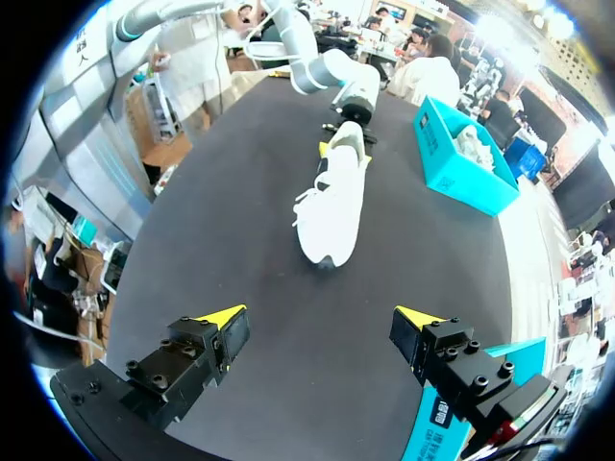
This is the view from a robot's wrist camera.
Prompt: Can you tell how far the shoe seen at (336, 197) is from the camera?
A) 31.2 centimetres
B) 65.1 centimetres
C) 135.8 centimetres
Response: A

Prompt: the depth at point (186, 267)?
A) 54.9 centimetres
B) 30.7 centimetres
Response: B

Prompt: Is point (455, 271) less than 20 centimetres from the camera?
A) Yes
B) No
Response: B

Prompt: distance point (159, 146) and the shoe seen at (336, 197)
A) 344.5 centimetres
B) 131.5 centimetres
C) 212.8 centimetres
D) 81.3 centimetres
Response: C

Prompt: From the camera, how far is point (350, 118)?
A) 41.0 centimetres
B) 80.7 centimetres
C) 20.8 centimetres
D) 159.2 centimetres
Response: A

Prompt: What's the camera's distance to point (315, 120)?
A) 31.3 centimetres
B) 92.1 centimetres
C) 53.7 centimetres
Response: C

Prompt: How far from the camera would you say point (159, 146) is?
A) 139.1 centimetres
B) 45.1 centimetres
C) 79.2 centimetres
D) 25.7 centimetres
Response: A

